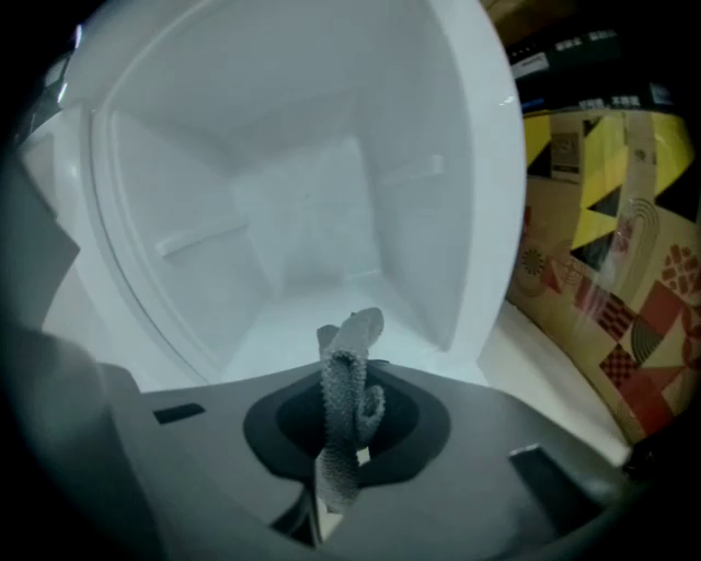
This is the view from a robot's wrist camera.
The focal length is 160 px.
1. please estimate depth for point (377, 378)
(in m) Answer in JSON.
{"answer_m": 0.074}
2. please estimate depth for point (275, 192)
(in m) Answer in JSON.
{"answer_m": 0.199}
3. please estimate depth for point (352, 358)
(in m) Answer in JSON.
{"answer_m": 0.077}
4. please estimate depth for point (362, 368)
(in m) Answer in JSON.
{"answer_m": 0.077}
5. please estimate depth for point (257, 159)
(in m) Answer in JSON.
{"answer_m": 0.175}
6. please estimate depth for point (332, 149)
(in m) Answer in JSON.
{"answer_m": 0.183}
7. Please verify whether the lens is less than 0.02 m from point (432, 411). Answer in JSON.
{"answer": false}
